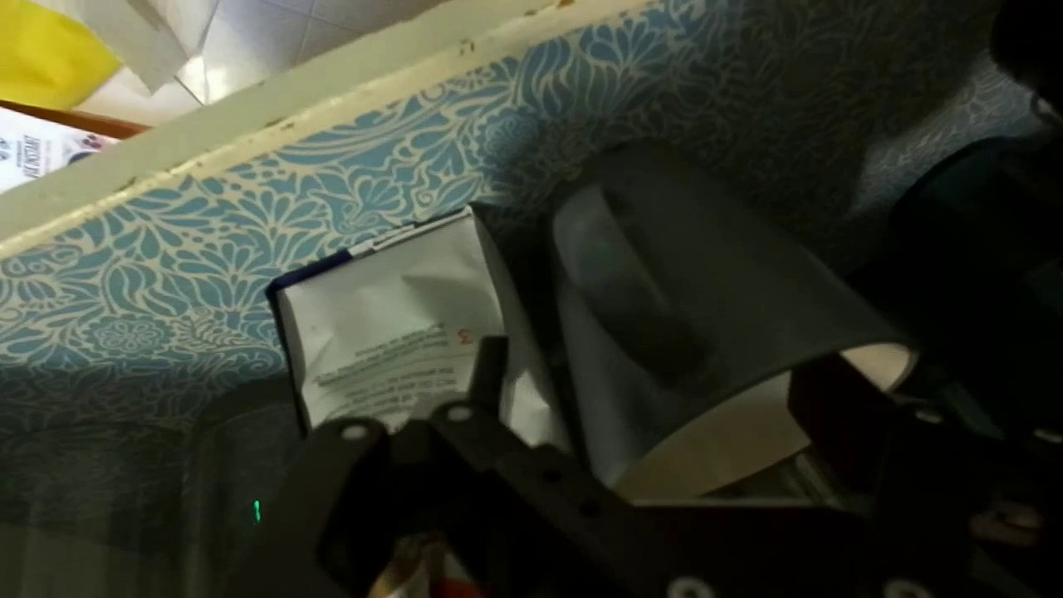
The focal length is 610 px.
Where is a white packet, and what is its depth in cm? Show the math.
Position in the image: (389, 310)
Opposite edges: (300, 396), (528, 323)
Size in the image = √((528 − 300)² + (396 − 323)²) = 239 px
Physical size ≈ 6.8 cm
Distance from the camera = focal length × physical size ÷ size in the image = 610 × 6.8 ÷ 239 = 17.4 cm
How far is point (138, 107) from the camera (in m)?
0.50
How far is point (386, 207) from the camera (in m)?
0.19
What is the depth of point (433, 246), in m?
0.19
